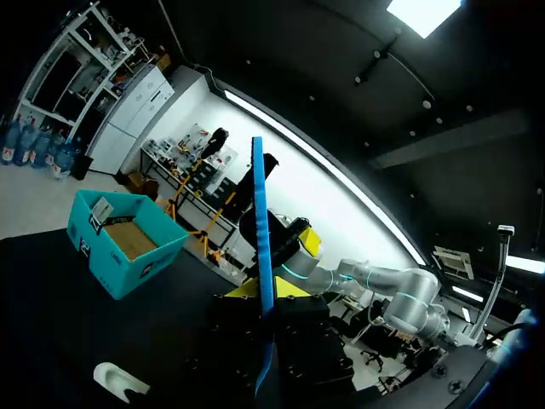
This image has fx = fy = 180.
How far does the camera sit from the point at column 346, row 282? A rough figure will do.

~53 centimeters

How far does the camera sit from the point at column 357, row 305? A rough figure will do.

~301 centimeters

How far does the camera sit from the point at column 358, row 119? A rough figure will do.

~247 centimeters

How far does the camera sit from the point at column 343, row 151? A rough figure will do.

~299 centimeters

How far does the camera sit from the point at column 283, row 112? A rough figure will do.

~293 centimeters

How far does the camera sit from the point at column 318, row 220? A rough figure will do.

~332 centimeters

